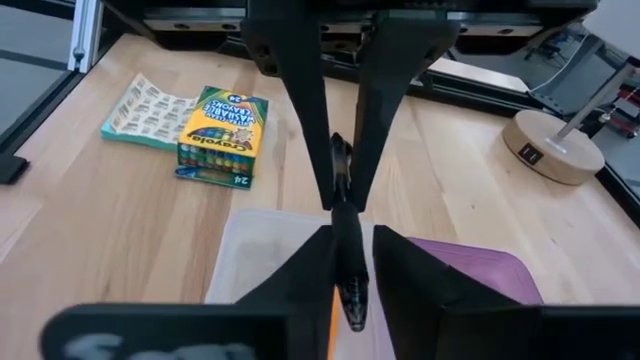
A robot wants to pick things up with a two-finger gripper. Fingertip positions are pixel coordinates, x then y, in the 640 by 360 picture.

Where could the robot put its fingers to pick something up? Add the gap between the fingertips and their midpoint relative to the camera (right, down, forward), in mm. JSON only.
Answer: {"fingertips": [[172, 149], [265, 159]], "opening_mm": 90, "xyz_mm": [-100, -26, 322]}

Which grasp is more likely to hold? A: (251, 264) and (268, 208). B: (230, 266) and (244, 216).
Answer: A

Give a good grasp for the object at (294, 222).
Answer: [[210, 256], [320, 245]]

